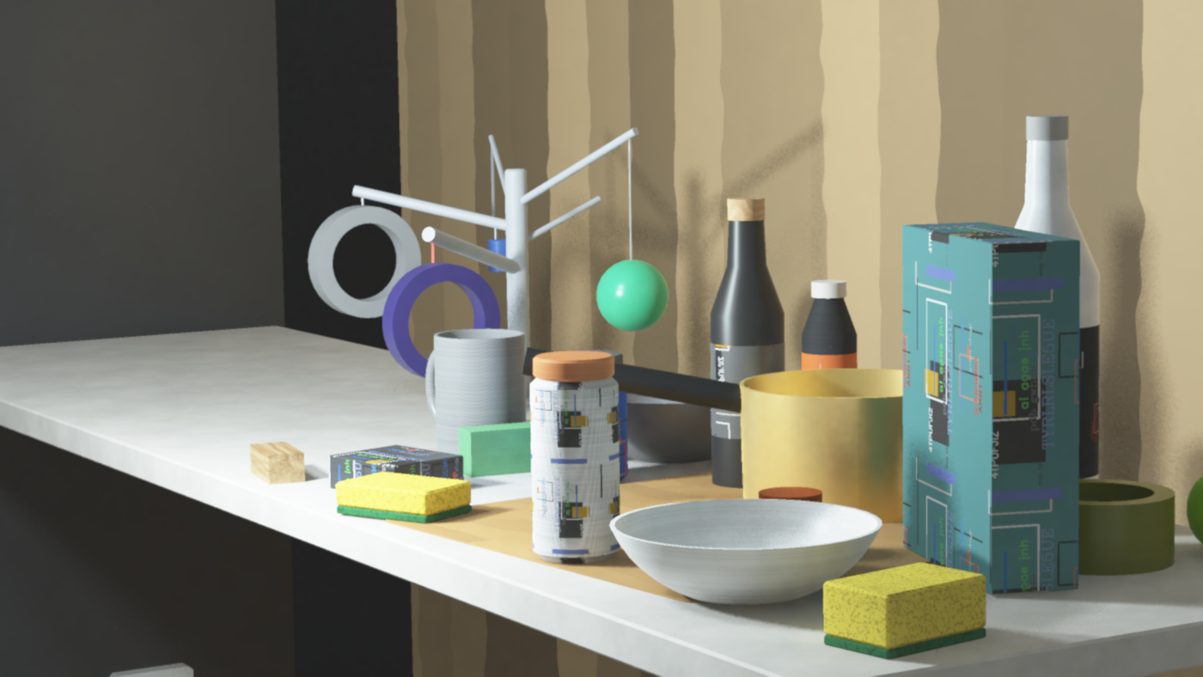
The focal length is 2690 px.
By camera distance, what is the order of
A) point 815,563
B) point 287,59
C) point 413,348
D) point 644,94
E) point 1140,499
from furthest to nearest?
point 287,59 → point 644,94 → point 413,348 → point 1140,499 → point 815,563

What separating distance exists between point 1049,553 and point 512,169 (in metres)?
0.96

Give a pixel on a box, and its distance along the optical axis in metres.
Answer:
[992, 403], 1.733 metres

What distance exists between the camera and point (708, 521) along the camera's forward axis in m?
1.84

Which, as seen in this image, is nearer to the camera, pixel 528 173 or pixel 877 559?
pixel 877 559

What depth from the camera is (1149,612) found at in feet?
5.58

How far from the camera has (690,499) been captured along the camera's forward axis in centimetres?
211.4

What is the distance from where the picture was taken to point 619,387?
206.8 cm

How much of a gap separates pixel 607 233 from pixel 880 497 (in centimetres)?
109.5

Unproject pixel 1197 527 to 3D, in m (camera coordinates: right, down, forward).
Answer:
(0.413, 0.131, 1.865)

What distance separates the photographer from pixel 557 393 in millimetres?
1852

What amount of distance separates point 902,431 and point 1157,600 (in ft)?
1.03

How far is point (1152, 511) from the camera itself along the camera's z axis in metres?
1.81

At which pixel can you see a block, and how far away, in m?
(496,449), 2.248 m

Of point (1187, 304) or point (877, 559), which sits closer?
point (877, 559)

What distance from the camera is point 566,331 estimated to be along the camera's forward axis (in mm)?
3145

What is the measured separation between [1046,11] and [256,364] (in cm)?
106.0

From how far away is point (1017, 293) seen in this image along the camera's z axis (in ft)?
5.67

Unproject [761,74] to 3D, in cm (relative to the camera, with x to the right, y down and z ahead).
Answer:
(16.4, -27.1, 275.6)
